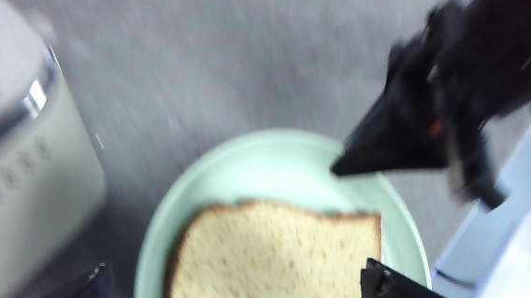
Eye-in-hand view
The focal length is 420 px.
Question: Robot, how far forward along the gripper's pointing direction is the toaster @ <19, 182> from your fingertips?
Options: 264 millimeters | 143 millimeters
Answer: 143 millimeters

Question: Left or right of the claw is the toaster @ <19, 182>?
Options: right | left
Answer: left

